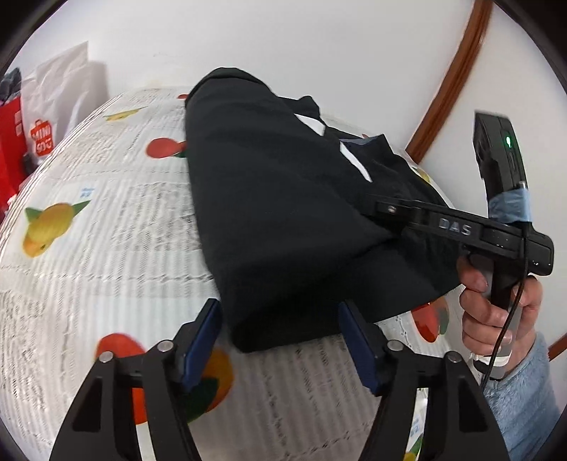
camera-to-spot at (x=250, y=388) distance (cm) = 9.6
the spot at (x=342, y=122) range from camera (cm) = 56.3
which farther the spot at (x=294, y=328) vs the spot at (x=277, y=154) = spot at (x=277, y=154)
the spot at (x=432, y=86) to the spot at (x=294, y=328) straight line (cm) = 89.4
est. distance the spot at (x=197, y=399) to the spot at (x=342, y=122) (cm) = 68.8
